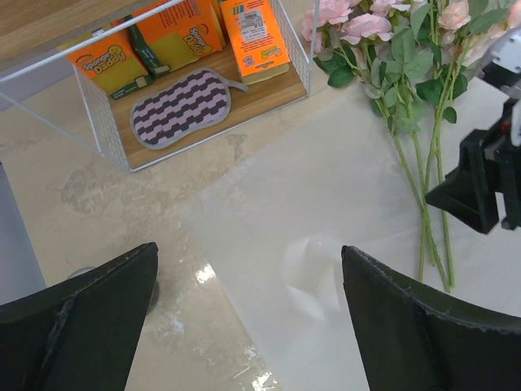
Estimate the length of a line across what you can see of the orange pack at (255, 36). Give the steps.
True span ≈ 7.0 cm
Endpoints: (232, 43), (279, 29)
Span in the image = sqrt((279 - 232)^2 + (43 - 29)^2) = 49 px
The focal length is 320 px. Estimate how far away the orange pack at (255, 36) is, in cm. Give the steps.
Distance from the camera = focal length * true span / span in the image = 320 * 7.0 / 49 = 45.7 cm
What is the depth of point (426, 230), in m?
0.433
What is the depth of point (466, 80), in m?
0.431
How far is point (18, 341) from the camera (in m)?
0.064
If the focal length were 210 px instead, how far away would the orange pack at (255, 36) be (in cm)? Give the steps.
Distance from the camera = focal length * true span / span in the image = 210 * 7.0 / 49 = 30.0 cm
